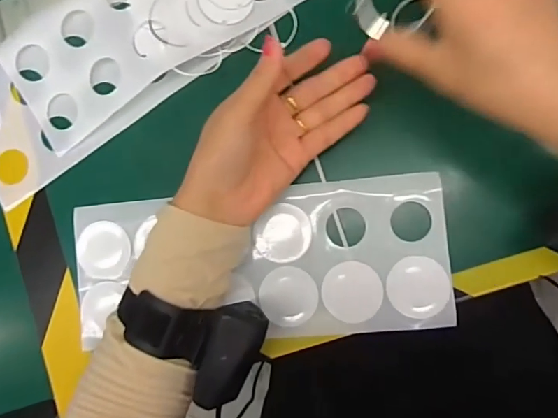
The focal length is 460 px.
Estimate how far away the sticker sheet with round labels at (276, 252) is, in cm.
34.5
